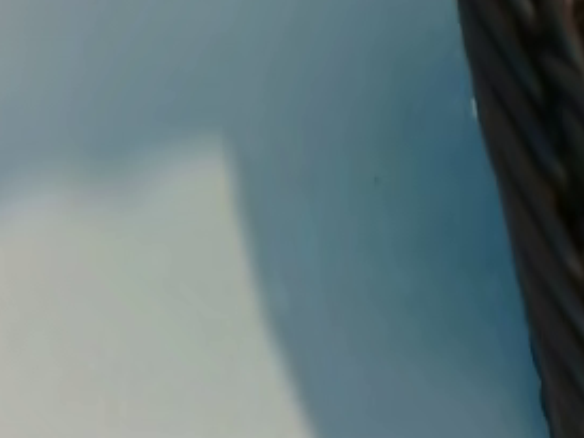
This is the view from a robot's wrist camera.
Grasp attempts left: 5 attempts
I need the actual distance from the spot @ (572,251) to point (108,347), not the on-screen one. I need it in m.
about 0.066 m

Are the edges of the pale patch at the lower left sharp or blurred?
The edges of the pale patch are blurred.

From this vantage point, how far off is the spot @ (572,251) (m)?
about 0.112 m

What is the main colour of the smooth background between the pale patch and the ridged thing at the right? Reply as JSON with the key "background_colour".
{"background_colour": "blue"}

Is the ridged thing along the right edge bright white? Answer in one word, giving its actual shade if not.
Dark

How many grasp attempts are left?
There are 5 grasp attempts left.

